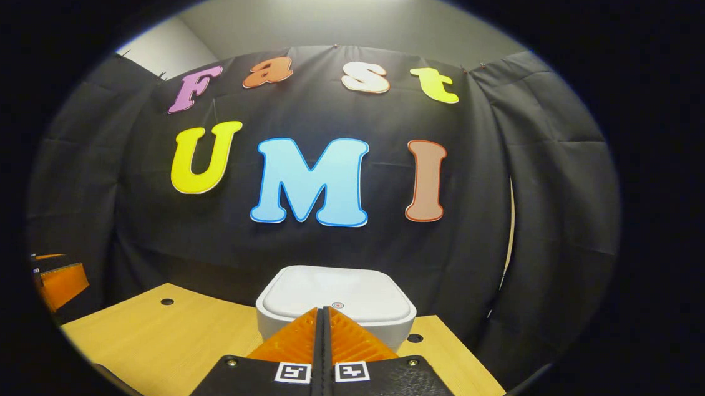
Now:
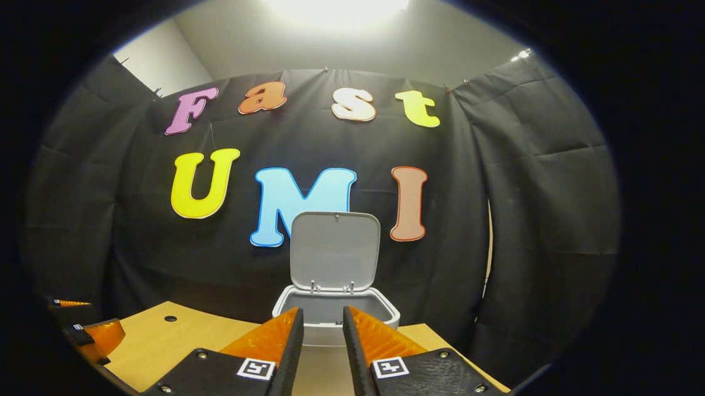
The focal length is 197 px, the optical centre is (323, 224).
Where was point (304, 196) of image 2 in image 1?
[310, 167]
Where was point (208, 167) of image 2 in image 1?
[209, 141]
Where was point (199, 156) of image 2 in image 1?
[201, 130]
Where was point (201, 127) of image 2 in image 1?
[204, 103]
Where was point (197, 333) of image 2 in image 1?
[194, 317]
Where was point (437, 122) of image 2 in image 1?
[455, 99]
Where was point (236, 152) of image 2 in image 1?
[238, 124]
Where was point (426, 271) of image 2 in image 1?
[442, 257]
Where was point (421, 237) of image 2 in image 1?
[439, 218]
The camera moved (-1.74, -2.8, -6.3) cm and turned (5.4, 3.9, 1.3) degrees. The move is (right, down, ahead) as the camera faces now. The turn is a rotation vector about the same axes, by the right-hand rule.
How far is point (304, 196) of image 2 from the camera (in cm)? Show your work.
Match in image 1: (310, 167)
Lens distortion: too large to triangulate
Depth: about 62.0 cm
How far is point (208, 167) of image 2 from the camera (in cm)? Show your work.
Match in image 1: (209, 141)
Lens distortion: too large to triangulate
Depth: about 61.7 cm
